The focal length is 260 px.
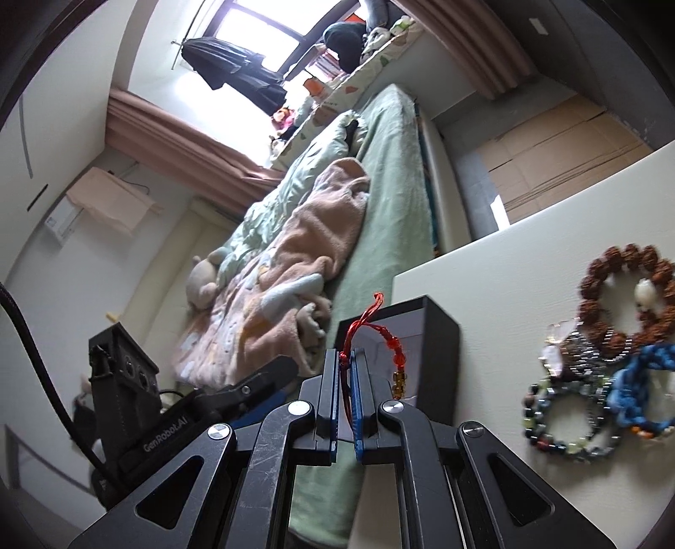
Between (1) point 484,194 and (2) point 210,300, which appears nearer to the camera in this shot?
(1) point 484,194

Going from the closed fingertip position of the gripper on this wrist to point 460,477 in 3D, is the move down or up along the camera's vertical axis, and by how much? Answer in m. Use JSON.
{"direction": "down", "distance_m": 0.017}

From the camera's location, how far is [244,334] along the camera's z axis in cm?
37.8

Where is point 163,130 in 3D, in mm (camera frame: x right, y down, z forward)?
(-1407, -1265, 1395)

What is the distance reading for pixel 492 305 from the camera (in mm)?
197

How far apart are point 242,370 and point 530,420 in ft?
1.258

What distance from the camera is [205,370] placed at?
2.545 ft

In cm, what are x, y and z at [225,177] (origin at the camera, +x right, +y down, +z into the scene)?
(-93.8, -91.3, 180.1)

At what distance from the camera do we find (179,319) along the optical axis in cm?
174.5

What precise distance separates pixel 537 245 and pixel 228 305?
3.121 feet

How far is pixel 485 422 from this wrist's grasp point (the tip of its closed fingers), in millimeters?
123

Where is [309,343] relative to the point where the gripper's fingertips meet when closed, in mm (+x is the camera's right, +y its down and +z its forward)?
(-46, 37, 224)

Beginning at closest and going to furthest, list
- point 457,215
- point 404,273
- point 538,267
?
point 538,267 < point 404,273 < point 457,215

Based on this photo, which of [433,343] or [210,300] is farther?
[210,300]

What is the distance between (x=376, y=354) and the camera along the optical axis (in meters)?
0.268

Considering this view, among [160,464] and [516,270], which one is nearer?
[160,464]

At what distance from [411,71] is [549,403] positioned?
164.6cm

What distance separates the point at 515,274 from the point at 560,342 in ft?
0.254

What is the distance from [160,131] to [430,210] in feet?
6.942

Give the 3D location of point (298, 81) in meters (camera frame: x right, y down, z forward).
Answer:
(-0.287, -1.390, 1.297)

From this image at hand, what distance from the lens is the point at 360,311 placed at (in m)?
0.346

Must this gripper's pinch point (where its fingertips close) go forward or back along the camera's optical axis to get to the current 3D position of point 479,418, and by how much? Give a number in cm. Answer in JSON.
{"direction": "forward", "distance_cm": 2.9}

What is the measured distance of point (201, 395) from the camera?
0.105m

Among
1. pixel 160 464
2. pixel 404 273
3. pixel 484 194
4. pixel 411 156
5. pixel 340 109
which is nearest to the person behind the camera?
pixel 160 464

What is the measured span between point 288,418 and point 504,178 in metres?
1.074

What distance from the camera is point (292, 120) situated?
2029mm

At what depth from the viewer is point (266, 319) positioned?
0.388 meters
